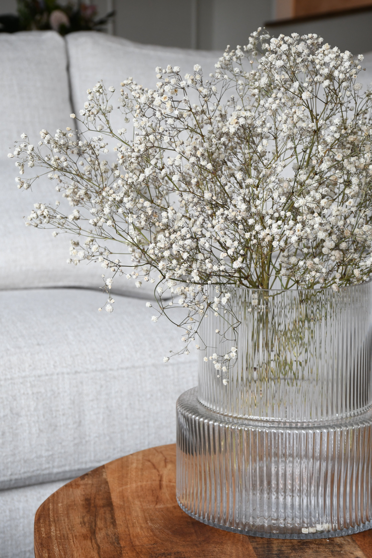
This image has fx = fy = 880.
[request] Can you tell how far the sofa cushion at 124,66 is from the camera (feet)? Reply in plain English.
[reply] The depth is 5.8 feet.
